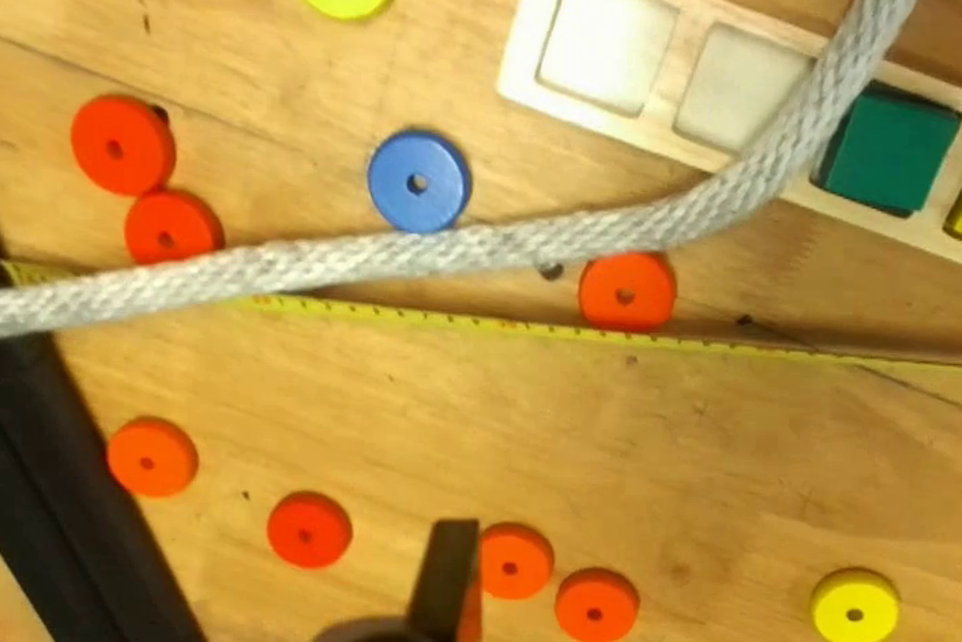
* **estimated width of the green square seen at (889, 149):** 3.6 cm
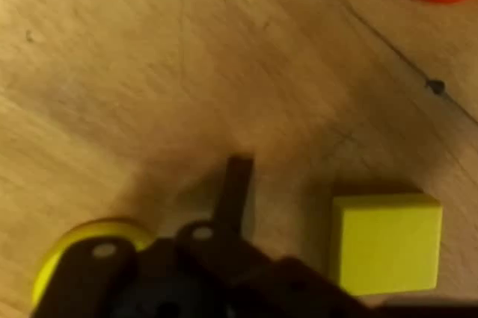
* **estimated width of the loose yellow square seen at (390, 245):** 3.3 cm
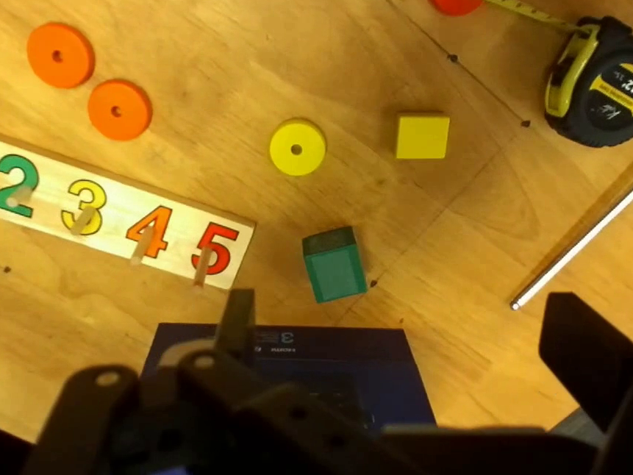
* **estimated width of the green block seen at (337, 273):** 3.8 cm
